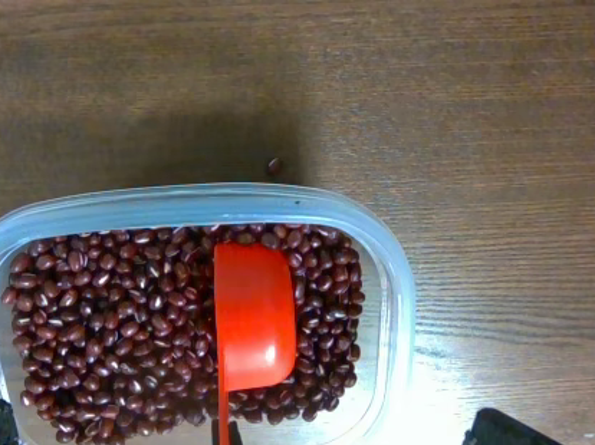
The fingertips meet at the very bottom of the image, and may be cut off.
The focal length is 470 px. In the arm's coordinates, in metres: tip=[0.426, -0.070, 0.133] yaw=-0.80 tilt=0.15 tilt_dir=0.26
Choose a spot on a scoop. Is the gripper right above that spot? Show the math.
Scoop: at (253, 284)
Going straight down, the gripper lands at: (232, 290)
Error right in the image ≈ 0.008 m
Error up in the image ≈ 0.002 m
Image right, in the arm's axes = (cos(yaw), sin(yaw)) = (cos(-0.80), sin(-0.80)) = (0.697, -0.717)
Image up, in the arm's axes = (-sin(yaw), cos(yaw)) = (0.717, 0.697)
Move = error right × image right + error up × image up = 0.008 × (0.697, -0.717) + 0.002 × (0.717, 0.697) = (0.007, -0.004) m
Target = tip + move = (0.426, -0.070) + (0.007, -0.004) = (0.433, -0.074) m
Distance to move = √(0.007² + (-0.004)²) = 0.008 m
Lined up (within 0.02 m)? 0.008 < 0.02, so yes
